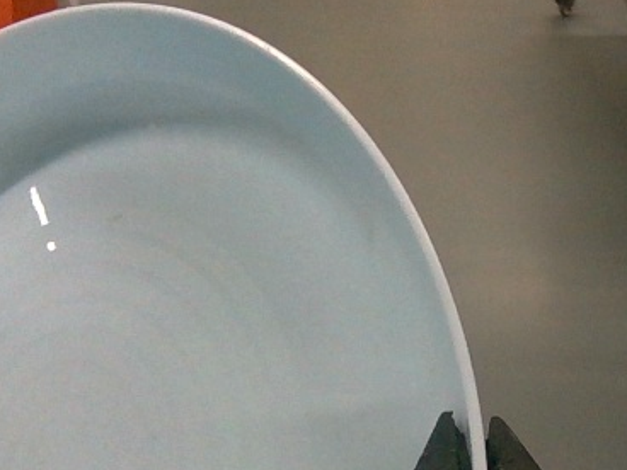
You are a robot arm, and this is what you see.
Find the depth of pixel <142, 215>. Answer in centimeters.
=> Relative to the camera, pixel <142, 215> sits at a depth of 14.6cm.
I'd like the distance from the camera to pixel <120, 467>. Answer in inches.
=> The camera sees pixel <120, 467> at a depth of 5.2in.
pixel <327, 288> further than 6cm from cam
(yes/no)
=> Yes.
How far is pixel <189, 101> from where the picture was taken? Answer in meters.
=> From the viewpoint of this photo, pixel <189, 101> is 0.138m away.
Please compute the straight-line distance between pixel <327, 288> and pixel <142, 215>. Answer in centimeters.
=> The real-world distance between pixel <327, 288> and pixel <142, 215> is approximately 4.7cm.
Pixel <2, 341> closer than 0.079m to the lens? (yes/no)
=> No.
